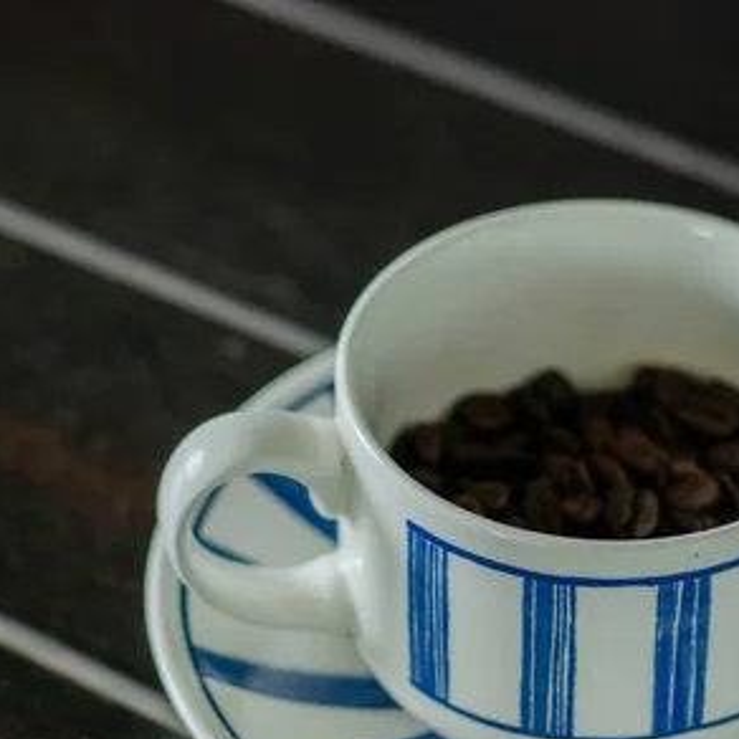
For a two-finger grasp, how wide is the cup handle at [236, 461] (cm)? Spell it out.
three centimetres
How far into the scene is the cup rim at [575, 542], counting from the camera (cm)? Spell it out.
fifty centimetres
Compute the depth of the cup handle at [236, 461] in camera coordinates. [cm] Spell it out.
fifty-one centimetres
